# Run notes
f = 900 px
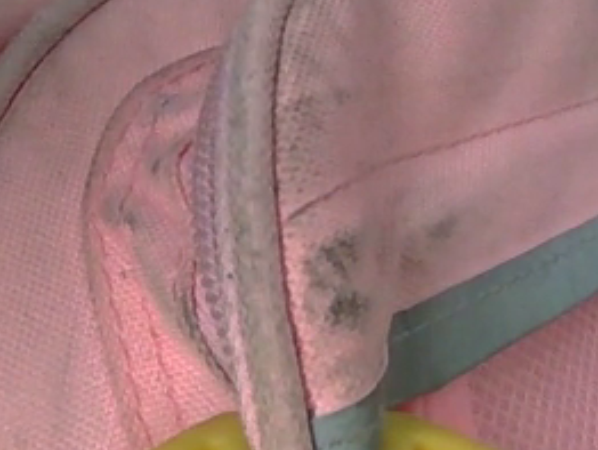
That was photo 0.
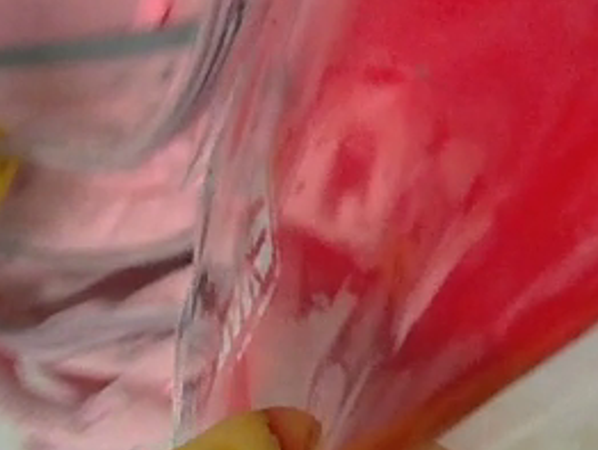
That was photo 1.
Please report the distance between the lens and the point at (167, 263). From where the picture was taken, the point at (167, 263) is about 33.0 cm away.
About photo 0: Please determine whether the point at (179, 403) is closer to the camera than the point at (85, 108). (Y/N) Y
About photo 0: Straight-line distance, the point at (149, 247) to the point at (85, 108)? The point at (149, 247) and the point at (85, 108) sit about 2.6 cm from each other.
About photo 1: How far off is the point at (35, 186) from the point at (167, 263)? In the real scene, the point at (167, 263) and the point at (35, 186) are separated by 7.3 cm, point to point.
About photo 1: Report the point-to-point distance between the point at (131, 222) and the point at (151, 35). distance from the point at (131, 222) to the point at (151, 35) is roughly 7.0 cm
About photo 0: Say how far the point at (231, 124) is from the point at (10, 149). Taking depth into account, the point at (231, 124) and the point at (10, 149) are 3.6 cm apart.
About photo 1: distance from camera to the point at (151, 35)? The estimated depth of the point at (151, 35) from the camera is 31.7 cm.
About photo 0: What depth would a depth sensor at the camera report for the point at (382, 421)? The camera sees the point at (382, 421) at a depth of 8.7 cm.
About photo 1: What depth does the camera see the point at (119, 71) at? The point at (119, 71) lies at roughly 32.8 cm from the camera.
